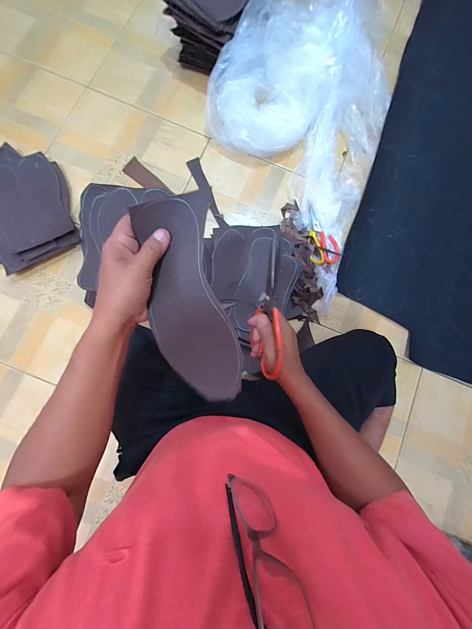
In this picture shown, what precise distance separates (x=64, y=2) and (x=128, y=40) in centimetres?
23.6

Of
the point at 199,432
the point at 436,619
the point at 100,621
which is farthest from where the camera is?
the point at 199,432

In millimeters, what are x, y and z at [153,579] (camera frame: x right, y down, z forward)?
(-57, 183, 168)

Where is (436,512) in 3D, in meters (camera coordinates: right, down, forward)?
(0.491, 0.485, 0.597)

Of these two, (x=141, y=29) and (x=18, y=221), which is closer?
(x=18, y=221)

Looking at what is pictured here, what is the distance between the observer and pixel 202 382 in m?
0.316

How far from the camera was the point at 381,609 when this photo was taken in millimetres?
170

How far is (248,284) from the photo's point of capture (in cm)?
64.1

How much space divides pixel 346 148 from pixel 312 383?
0.759m

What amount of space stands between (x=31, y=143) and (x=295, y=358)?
902 mm

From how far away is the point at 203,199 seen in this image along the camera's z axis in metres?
0.697

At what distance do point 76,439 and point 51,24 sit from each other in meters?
1.211

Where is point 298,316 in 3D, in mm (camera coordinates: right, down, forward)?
(169, 6, 656)

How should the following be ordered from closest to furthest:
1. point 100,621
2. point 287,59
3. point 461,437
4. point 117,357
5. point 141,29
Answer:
1. point 100,621
2. point 117,357
3. point 461,437
4. point 287,59
5. point 141,29

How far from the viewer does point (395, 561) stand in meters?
0.205

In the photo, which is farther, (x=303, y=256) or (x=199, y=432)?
(x=303, y=256)

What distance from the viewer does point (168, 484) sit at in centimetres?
25.1

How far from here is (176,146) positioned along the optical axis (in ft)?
2.336

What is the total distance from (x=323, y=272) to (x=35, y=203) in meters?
0.788

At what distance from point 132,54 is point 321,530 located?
3.960 feet

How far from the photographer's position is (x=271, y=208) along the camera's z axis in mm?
709

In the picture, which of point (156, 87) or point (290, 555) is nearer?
point (290, 555)

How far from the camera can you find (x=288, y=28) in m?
0.673
